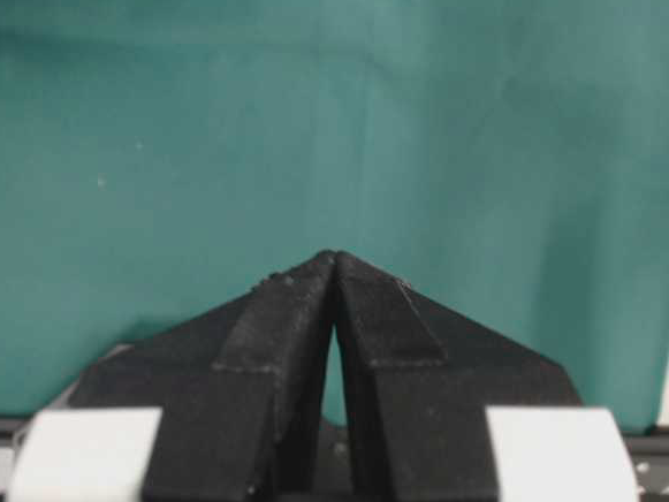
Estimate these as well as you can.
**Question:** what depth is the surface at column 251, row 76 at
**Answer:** 442 mm.

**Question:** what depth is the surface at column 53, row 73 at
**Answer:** 427 mm.

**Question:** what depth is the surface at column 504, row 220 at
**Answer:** 480 mm.

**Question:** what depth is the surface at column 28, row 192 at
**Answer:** 437 mm.

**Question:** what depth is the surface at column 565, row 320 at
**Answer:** 498 mm.

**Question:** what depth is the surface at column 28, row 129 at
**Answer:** 430 mm.

